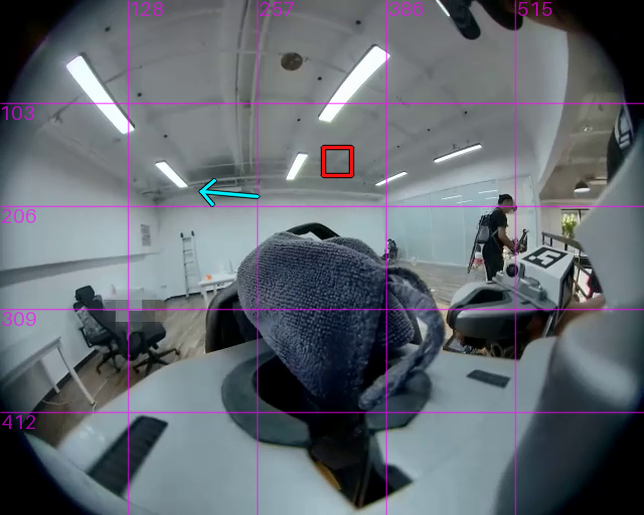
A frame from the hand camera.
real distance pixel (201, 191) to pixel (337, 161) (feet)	14
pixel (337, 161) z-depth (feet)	15
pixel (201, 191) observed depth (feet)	12
